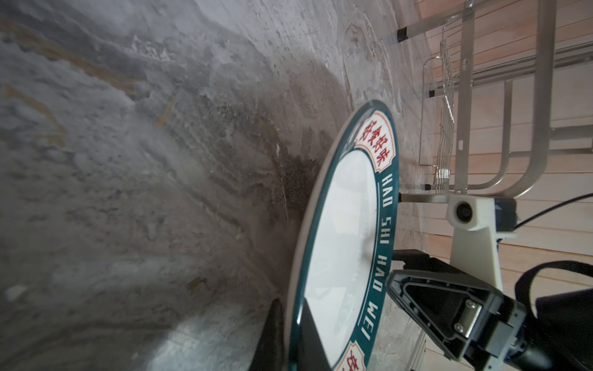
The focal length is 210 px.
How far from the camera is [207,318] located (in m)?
0.098

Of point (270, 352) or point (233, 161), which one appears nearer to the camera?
point (270, 352)

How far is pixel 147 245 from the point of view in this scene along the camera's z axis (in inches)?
3.11

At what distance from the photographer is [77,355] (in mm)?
66

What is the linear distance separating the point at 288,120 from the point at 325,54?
0.070m

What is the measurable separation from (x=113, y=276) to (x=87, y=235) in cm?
1.6

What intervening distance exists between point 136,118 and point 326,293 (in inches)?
5.96

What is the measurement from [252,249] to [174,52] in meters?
0.093

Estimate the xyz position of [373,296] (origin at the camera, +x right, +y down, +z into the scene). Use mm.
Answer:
(86, 101, 215)

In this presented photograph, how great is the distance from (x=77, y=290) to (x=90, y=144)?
4.3cm

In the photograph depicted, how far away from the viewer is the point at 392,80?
0.300 m

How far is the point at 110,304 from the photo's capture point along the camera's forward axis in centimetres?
7.1

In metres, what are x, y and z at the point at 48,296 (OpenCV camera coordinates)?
(-0.071, 0.029, 0.061)

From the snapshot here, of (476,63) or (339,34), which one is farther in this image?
(476,63)

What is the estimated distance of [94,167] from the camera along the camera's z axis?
0.220ft

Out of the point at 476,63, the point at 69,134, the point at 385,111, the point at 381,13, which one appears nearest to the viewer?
the point at 69,134

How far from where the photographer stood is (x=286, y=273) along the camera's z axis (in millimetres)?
139

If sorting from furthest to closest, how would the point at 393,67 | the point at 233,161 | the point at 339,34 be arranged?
the point at 393,67 → the point at 339,34 → the point at 233,161

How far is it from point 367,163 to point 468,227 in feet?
0.388

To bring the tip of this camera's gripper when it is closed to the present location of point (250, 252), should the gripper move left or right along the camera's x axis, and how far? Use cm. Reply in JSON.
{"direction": "left", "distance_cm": 2.2}

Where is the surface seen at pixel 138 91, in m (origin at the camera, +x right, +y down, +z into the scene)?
(-0.055, -0.034, 0.075)

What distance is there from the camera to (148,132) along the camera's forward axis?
78 mm

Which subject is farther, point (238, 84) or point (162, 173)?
point (238, 84)

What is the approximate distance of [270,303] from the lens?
5.08 inches

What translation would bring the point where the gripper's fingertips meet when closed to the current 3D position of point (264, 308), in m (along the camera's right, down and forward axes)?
(-0.015, 0.015, 0.032)

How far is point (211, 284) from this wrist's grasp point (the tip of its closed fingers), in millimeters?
38

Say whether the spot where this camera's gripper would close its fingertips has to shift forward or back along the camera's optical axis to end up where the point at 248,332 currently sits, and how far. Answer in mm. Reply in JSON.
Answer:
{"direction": "forward", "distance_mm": 23}
